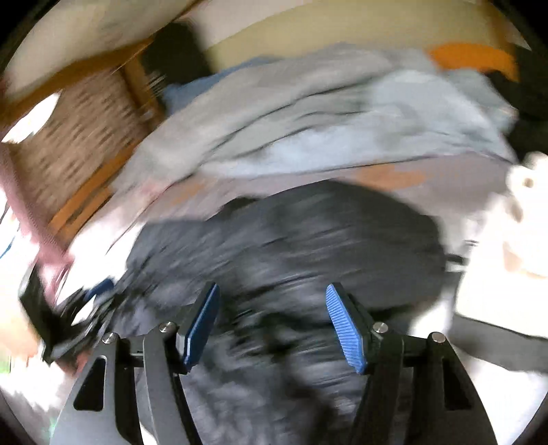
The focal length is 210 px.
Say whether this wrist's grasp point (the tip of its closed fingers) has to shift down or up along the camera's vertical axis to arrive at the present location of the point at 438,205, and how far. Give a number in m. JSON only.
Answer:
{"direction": "up", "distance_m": 0.075}

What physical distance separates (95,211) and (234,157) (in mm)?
844

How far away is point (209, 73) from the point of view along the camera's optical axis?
0.835 m

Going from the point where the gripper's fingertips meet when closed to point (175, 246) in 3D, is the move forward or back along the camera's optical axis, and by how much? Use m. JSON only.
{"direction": "forward", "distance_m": 0.217}

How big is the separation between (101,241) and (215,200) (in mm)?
488

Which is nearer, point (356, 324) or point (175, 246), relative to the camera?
point (356, 324)

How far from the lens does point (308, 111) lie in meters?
0.518

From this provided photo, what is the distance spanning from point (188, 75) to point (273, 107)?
0.734 metres

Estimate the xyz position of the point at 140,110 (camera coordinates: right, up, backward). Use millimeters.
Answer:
(-851, 774, -993)

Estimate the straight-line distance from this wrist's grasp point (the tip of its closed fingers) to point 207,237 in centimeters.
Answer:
22.2

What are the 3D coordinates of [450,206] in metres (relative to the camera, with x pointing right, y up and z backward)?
(0.270, 0.037, -0.235)

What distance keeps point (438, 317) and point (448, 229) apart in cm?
12.9

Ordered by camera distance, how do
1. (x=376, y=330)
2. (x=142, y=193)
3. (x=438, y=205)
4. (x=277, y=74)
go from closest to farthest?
(x=376, y=330), (x=438, y=205), (x=277, y=74), (x=142, y=193)

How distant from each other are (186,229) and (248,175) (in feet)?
0.875

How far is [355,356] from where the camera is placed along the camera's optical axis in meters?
0.066

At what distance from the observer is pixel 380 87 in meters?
0.387

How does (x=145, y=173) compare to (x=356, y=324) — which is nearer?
(x=356, y=324)

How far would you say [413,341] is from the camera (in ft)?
0.215

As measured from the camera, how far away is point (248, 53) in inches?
28.67

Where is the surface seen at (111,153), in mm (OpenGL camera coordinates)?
(-914, 438, -871)

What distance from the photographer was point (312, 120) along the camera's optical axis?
1.680ft

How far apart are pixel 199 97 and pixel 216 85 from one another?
95 millimetres

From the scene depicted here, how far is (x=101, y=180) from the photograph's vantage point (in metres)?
0.828

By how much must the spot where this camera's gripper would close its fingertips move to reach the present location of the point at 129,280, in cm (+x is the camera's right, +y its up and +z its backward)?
(-28.0, -6.0, -20.5)

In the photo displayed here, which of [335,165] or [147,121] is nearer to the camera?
[335,165]

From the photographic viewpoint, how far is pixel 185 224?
36.2 centimetres

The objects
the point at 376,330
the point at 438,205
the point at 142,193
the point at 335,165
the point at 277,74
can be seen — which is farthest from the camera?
the point at 142,193
